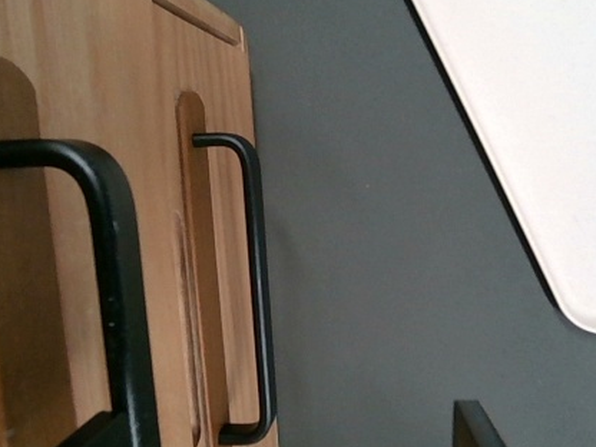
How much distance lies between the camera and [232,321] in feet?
1.120

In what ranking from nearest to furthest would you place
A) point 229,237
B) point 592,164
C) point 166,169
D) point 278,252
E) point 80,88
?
point 80,88, point 166,169, point 229,237, point 592,164, point 278,252

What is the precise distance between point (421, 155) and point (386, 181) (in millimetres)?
32

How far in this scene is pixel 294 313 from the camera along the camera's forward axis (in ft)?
1.431

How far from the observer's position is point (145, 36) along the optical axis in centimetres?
24.2

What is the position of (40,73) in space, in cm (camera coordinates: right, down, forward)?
(-7.8, -4.6, 17.0)

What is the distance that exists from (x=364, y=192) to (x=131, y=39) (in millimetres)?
222

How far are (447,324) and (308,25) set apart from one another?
244 millimetres

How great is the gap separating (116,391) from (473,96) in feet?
1.052

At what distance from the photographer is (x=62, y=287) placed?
170 mm

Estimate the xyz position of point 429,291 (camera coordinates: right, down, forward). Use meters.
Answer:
(0.099, 0.051, 0.412)

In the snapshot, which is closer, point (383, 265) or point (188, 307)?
point (188, 307)

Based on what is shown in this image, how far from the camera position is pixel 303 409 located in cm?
44.7

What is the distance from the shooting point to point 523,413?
1.350 feet

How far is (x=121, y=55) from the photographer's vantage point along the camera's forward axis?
221 mm

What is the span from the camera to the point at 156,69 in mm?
254

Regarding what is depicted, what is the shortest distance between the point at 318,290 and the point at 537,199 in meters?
0.174

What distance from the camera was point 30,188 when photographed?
15.8 centimetres

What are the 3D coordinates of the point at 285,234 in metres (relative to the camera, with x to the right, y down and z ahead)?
(-0.009, 0.008, 0.427)

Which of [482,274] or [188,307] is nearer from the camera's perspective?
[188,307]

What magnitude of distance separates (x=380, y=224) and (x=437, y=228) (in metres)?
0.042

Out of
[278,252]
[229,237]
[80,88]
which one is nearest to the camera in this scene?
[80,88]
